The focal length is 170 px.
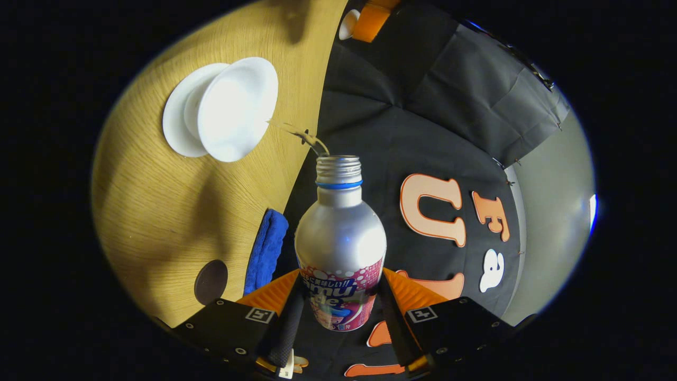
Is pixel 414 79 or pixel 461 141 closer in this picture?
pixel 414 79

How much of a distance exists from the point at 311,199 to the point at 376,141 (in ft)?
1.26

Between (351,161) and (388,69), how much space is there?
0.72 meters

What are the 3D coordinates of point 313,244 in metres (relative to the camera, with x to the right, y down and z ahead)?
(-0.014, 0.032, 0.091)

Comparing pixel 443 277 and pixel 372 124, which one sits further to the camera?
pixel 372 124

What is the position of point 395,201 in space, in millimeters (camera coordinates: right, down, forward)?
(194, 26, 566)

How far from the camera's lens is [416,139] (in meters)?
0.68

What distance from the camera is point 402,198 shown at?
0.57 meters

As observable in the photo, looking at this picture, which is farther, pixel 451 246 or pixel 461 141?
pixel 461 141

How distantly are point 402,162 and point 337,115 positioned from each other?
15.04 inches

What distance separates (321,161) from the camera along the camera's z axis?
0.307 ft

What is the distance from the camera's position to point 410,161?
0.65 m

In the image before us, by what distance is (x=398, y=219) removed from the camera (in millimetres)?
536

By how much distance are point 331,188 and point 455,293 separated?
0.67 meters

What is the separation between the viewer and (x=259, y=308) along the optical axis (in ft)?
0.21

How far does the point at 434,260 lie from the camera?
18.55 inches

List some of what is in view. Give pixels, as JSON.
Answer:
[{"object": "teacup", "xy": [236, 108]}]

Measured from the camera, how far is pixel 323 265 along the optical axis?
0.291 feet
